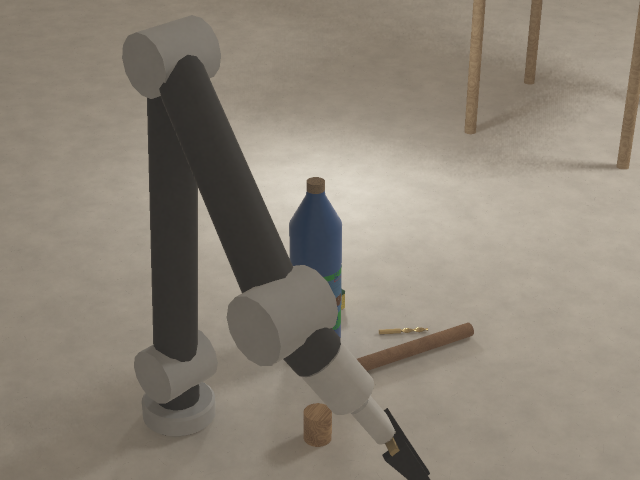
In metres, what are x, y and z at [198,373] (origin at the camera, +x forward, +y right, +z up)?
(1.768, -0.186, -0.204)

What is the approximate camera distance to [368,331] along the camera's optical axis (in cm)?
204.7

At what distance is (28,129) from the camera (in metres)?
2.814

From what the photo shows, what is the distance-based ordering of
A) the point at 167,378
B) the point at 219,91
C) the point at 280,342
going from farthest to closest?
1. the point at 219,91
2. the point at 167,378
3. the point at 280,342

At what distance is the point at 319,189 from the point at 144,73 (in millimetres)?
454

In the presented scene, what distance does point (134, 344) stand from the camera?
201.0 centimetres

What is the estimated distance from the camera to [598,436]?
1794mm

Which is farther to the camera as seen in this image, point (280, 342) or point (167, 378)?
point (167, 378)

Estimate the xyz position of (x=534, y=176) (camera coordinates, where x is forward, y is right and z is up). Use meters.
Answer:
(2.593, 0.482, 0.143)

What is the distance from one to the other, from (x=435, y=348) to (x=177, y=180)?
637 mm

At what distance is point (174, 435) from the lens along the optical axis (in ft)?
5.857

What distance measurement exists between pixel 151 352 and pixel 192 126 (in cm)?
45.3

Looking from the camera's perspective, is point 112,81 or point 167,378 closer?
point 167,378

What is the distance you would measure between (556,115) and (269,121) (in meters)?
0.719

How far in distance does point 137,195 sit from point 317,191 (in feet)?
2.474

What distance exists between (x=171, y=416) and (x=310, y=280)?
1.796ft

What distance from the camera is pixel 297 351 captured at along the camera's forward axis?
1324 mm

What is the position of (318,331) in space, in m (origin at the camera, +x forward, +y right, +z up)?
(1.327, -0.002, -0.105)

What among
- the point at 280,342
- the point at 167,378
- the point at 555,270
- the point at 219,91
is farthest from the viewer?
the point at 219,91

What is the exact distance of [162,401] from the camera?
5.788 ft

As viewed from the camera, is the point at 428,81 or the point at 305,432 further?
the point at 428,81

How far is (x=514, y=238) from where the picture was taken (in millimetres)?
2344

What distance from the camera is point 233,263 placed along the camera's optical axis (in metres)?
1.358
